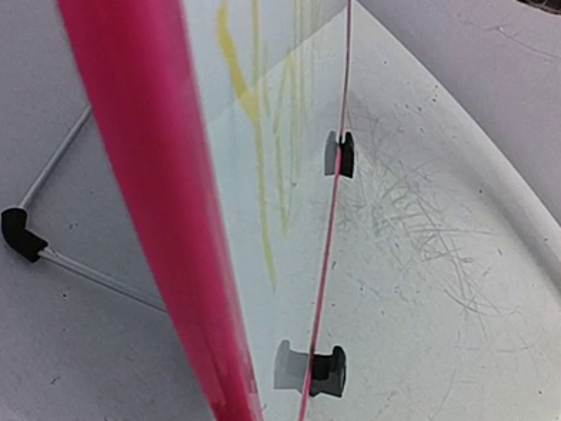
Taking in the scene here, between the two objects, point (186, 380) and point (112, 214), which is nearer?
point (186, 380)

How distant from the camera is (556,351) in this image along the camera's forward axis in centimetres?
41.3

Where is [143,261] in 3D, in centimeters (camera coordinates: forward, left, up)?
(22.0, 6.4, -2.4)

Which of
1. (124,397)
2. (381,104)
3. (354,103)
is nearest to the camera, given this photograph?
(124,397)

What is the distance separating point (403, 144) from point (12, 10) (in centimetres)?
34.8

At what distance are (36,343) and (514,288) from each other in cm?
41.2

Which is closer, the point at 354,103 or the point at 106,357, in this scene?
the point at 106,357

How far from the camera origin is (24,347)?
166 mm

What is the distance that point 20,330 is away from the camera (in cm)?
16.9

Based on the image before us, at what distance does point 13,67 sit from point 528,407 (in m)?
0.43

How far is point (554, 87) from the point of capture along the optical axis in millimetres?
581

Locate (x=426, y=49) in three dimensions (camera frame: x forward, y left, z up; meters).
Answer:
(0.649, -0.209, 0.230)

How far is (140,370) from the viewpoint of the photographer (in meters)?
0.19

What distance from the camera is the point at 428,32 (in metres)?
0.64

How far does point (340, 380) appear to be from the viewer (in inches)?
8.60

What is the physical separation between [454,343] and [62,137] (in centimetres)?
28.7

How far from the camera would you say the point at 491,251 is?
436mm

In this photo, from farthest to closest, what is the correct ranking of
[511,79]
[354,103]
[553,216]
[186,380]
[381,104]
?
[553,216], [511,79], [381,104], [354,103], [186,380]

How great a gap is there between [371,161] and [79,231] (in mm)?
255

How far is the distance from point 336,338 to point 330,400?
0.123 ft

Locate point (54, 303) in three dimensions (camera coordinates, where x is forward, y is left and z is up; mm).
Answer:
(184, 93, -38)

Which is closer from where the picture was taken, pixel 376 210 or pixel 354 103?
pixel 376 210

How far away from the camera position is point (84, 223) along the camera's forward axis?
0.21 m
